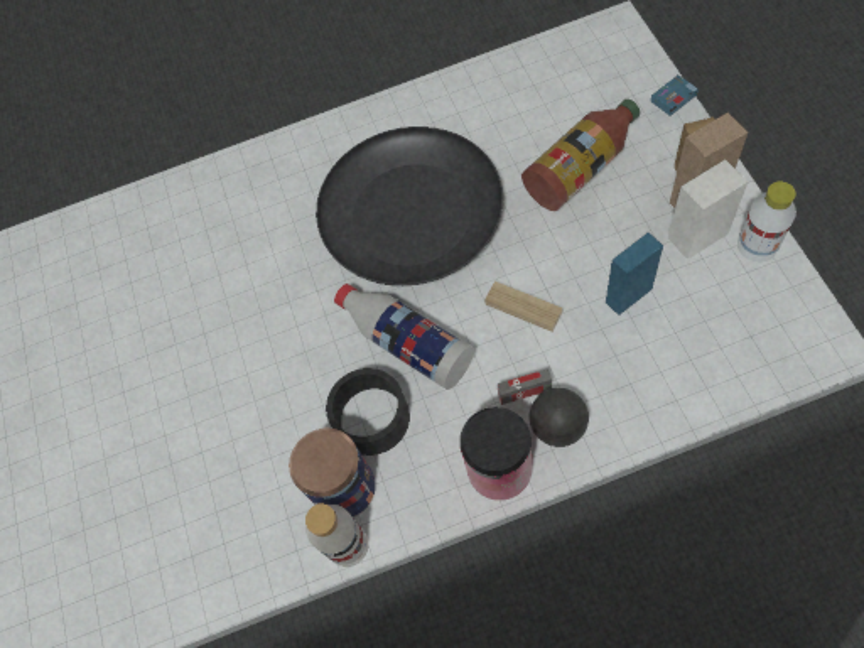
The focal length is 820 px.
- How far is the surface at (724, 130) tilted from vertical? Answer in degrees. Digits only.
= 90
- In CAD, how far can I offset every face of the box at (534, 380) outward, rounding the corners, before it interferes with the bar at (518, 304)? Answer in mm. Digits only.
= 63
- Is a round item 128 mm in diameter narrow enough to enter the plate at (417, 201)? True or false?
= True
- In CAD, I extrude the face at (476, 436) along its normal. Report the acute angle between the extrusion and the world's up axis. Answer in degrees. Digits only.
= 0
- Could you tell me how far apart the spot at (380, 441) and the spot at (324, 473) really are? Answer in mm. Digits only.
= 100
